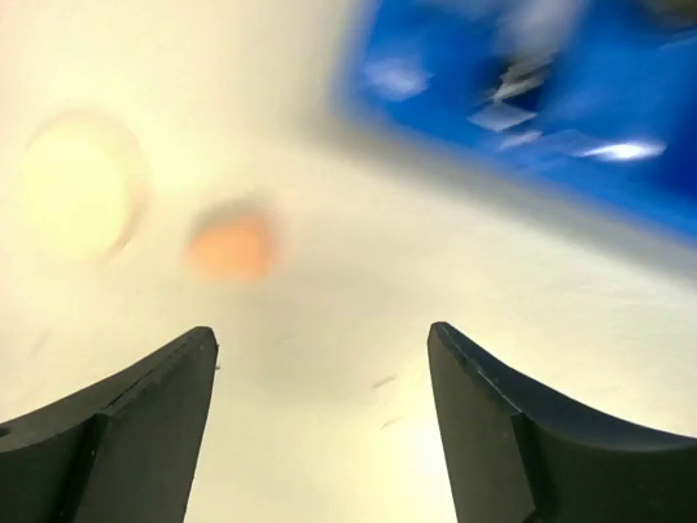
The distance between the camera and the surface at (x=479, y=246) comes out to 302 millimetres.
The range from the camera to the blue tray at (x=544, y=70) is 271 millimetres.
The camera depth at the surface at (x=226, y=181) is 322 millimetres.
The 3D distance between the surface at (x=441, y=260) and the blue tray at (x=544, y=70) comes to 117 millimetres.
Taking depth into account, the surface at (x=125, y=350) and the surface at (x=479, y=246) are 247 millimetres apart.
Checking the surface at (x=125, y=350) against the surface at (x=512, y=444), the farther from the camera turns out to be the surface at (x=125, y=350).
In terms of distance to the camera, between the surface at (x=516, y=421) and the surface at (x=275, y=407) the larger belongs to the surface at (x=275, y=407).
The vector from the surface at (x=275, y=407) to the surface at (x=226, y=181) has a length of 150 millimetres.
